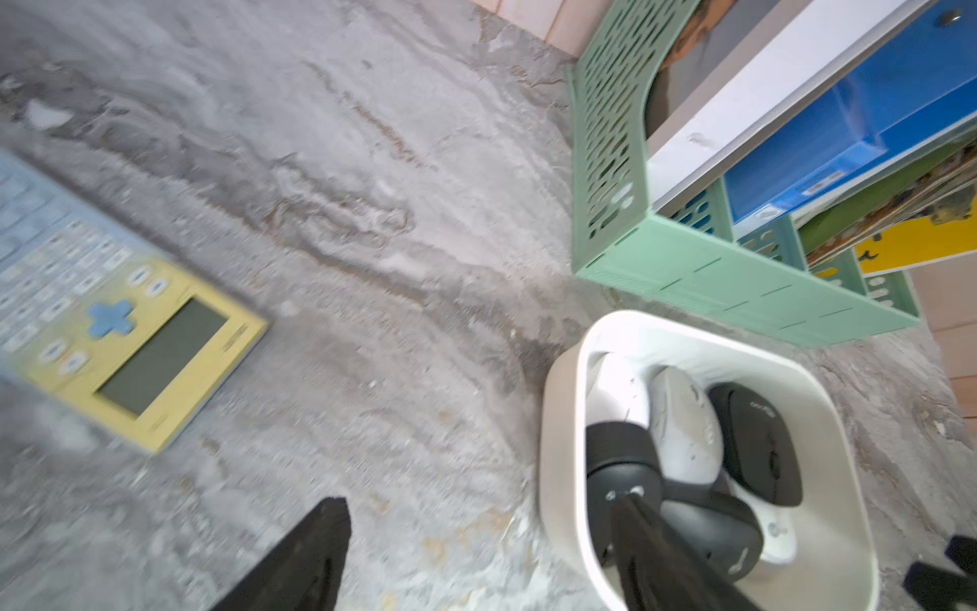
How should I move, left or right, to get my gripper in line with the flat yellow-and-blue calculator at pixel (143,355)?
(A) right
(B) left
B
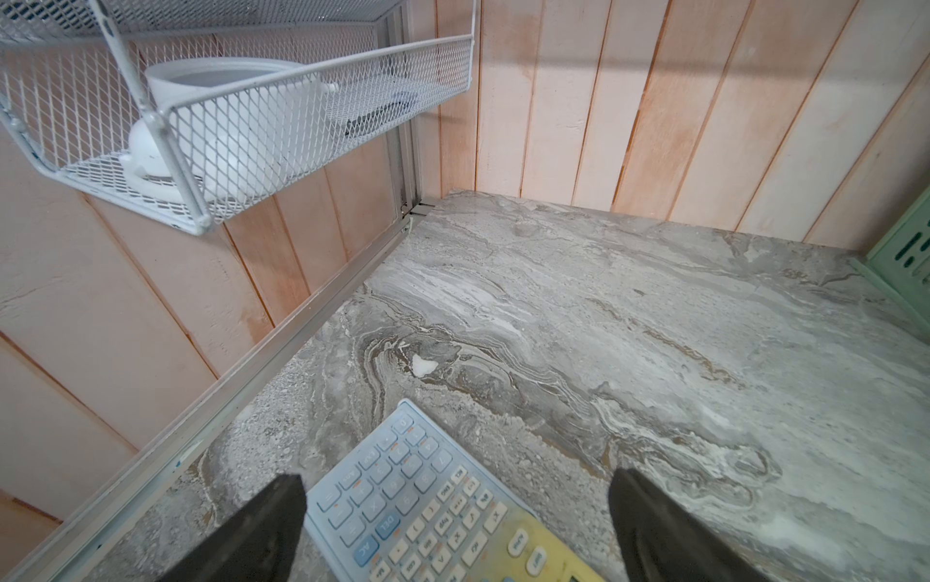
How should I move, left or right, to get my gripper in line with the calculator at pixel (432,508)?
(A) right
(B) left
B
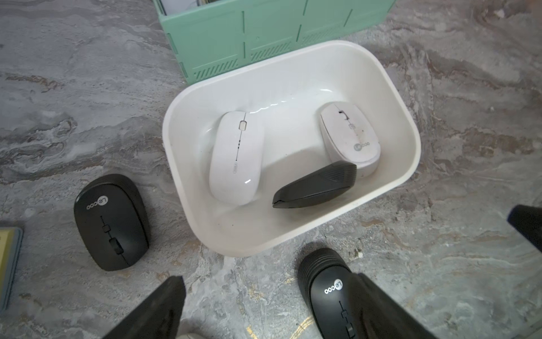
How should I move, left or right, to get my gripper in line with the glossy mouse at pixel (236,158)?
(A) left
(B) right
A
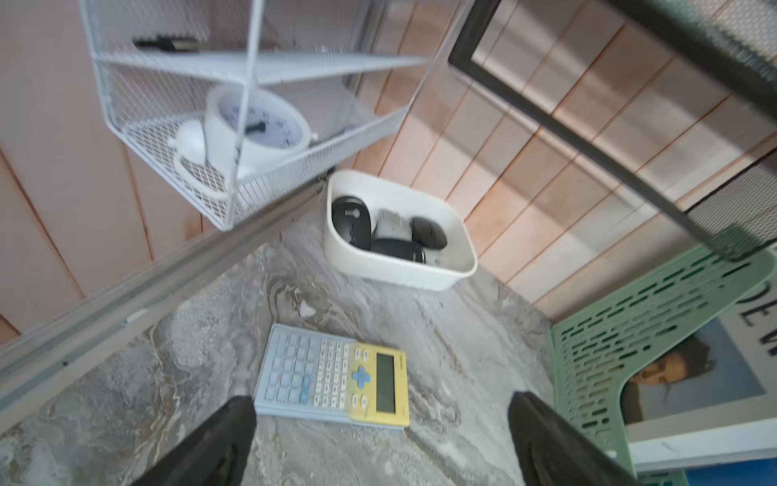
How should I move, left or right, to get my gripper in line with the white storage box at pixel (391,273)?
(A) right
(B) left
A
